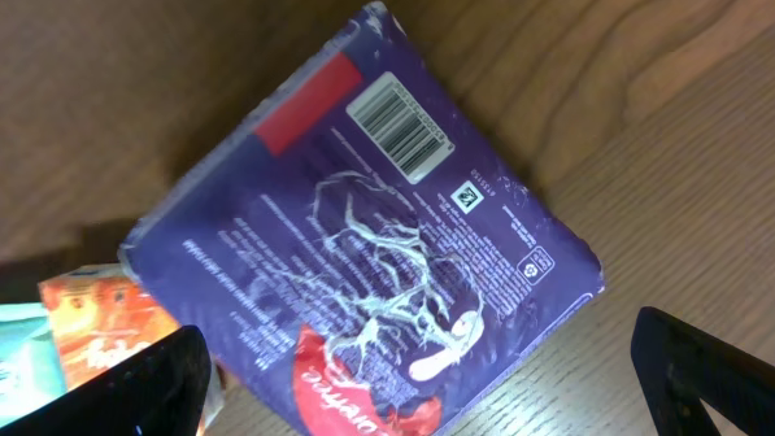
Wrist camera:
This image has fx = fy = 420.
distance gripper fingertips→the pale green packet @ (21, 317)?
18.4 cm
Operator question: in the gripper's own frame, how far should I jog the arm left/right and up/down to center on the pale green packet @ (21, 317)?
left by 16.5 cm, then down by 4.7 cm
